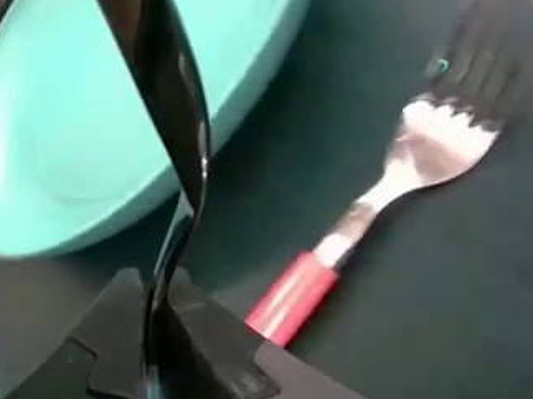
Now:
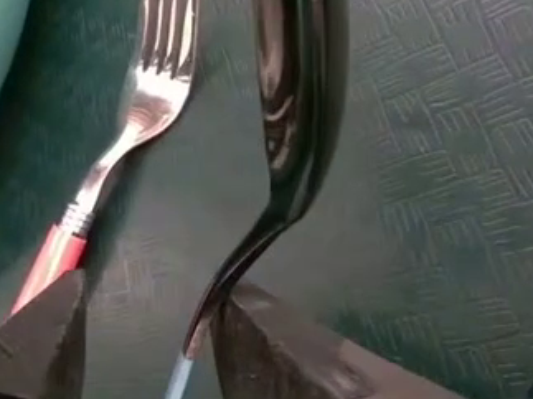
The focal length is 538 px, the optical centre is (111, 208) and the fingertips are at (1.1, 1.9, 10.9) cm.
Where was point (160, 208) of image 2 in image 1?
[435, 259]
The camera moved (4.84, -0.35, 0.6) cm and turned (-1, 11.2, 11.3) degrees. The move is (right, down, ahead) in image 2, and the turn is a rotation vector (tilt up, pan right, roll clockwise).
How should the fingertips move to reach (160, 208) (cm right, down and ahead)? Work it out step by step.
Same point in image 1: (435, 259)
Lens distortion: small
With the camera's turn undone = (435, 259) rotated by (1, -11.2, -11.3) degrees = (308, 197)
Parallax in x = 308 − 160 = 148 px
Pixels from centre = 308 − 111 = 197 px
Depth = (focal length × move right − pixels from centre × move ahead) ÷ parallax = (538 × 4.84 − 197 × 0.6) ÷ 148 = (2603.92 − 118.2) ÷ 148 = 2485.72 ÷ 148 = 16.8 cm
Right of the camera = (x − centre x) × depth ÷ focal length = (160 − 111) × 16.8 ÷ 538 = 1.5 cm
Down from the camera = (y − centre y) × depth ÷ focal length = (208 − 208) × 16.8 ÷ 538 = 0.0 cm
From the fingertips = (right, down, depth) − fingertips = (1.5, 0.0, 16.8) − (1.1, 1.9, 10.9) = (0.4, -1.9, 5.9) cm
Between the fingers? no
